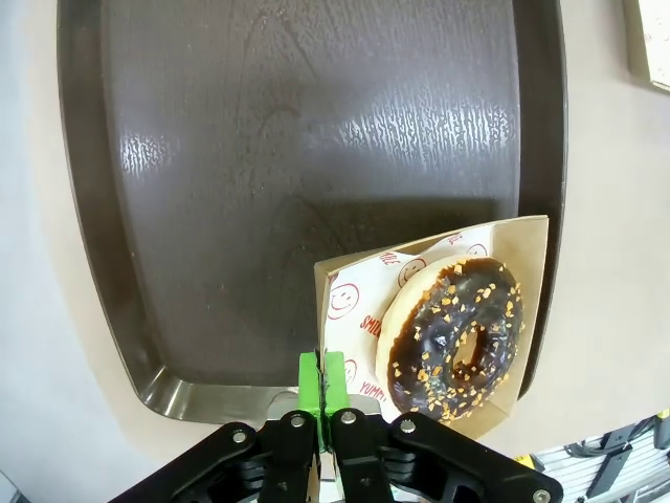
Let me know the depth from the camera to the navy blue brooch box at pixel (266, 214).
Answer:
I don't see a navy blue brooch box.
